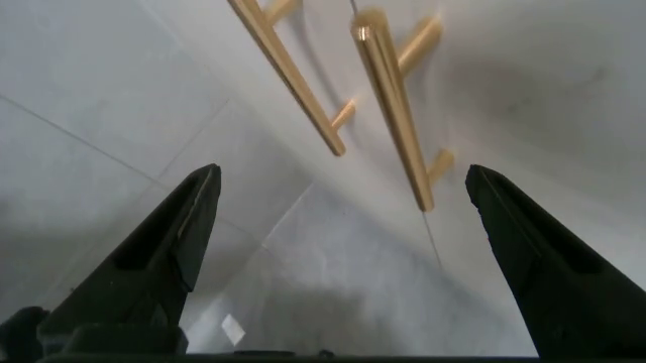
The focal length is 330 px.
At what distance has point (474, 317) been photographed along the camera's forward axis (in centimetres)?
65.3

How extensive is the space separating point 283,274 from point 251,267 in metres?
0.102

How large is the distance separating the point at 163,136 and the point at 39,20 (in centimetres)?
22.7

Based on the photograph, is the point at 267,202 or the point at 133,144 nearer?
the point at 133,144

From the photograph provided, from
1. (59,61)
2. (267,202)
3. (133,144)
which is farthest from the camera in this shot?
(267,202)

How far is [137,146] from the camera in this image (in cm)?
55.7

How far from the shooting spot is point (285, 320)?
0.804 metres

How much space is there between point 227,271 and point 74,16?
65.5 cm

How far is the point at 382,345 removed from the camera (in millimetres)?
696

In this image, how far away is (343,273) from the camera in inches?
31.18

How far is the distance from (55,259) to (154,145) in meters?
0.262

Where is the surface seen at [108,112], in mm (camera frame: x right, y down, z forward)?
(-323, -102, 496)

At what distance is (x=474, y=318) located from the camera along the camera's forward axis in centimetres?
65.2

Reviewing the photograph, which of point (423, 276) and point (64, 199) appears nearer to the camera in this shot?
point (64, 199)

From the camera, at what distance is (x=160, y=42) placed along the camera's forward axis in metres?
0.487

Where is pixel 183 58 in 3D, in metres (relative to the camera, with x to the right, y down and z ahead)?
(-0.223, -0.192, 0.526)

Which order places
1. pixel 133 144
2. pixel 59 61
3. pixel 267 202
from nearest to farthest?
pixel 59 61 → pixel 133 144 → pixel 267 202

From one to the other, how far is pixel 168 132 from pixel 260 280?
1.544ft

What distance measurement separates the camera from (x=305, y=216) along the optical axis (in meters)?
0.899

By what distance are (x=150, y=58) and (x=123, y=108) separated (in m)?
0.088

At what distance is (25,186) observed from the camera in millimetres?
481

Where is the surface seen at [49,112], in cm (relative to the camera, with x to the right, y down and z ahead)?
(-37.2, -9.2, 44.8)

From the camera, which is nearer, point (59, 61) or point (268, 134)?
point (59, 61)
